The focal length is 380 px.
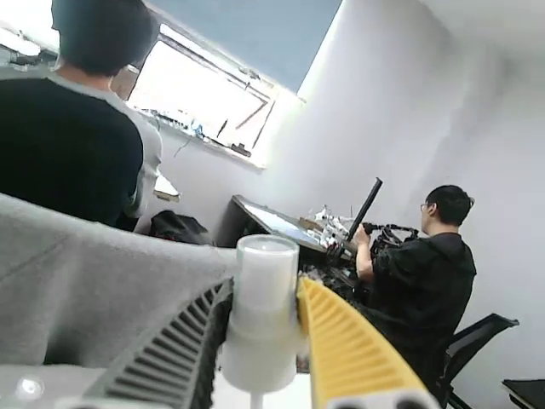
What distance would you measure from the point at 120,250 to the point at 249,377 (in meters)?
0.423

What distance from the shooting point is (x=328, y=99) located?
9.207 ft

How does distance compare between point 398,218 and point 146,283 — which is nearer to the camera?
point 146,283

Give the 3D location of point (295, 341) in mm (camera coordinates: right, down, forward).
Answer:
(7, 43, 122)

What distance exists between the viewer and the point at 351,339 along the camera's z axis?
3.77 inches

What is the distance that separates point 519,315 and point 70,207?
8.745 feet

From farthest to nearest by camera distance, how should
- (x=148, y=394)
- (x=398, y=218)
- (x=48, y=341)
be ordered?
(x=398, y=218) → (x=48, y=341) → (x=148, y=394)

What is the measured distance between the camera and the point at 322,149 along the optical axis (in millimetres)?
2940

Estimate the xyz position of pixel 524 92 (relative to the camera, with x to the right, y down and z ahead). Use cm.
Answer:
(190.0, -85.5, 291.4)

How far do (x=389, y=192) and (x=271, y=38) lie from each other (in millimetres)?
1648

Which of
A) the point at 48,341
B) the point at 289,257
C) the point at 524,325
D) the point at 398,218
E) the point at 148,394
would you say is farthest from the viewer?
the point at 398,218

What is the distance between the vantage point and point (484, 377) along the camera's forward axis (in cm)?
248.1

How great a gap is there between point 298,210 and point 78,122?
2344mm

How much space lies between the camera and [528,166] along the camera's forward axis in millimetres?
2721

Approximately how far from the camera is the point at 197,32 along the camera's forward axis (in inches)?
85.65

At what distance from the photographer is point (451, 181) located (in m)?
3.181

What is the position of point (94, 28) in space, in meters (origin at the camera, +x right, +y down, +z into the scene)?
(-0.345, -0.339, 0.740)

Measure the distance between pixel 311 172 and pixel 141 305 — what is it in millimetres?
2500

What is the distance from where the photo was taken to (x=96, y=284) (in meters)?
0.502

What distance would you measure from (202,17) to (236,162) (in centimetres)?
95.3

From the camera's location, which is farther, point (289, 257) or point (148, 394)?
point (289, 257)

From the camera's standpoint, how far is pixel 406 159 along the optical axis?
325.8 centimetres

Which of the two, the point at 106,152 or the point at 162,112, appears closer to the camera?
the point at 106,152
